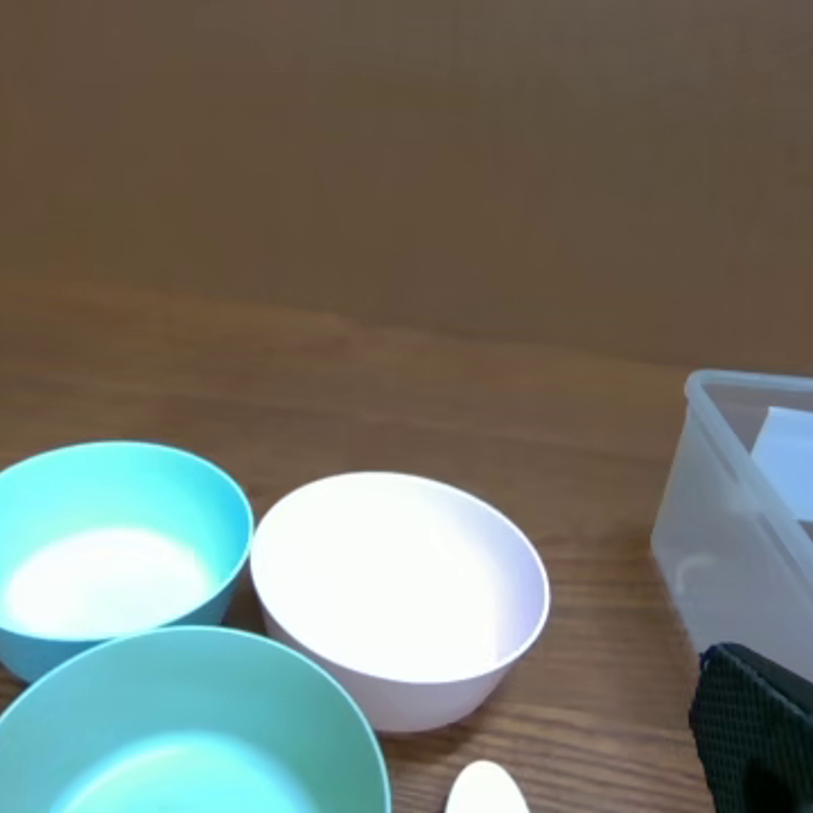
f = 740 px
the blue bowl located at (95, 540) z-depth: 34.7 centimetres
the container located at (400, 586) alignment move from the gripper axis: right: 2.8 centimetres; down: 15.2 centimetres
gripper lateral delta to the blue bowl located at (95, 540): left: 11.6 centimetres
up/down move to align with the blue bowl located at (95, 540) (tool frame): down: 13.7 centimetres
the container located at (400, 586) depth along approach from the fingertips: 20.0 centimetres
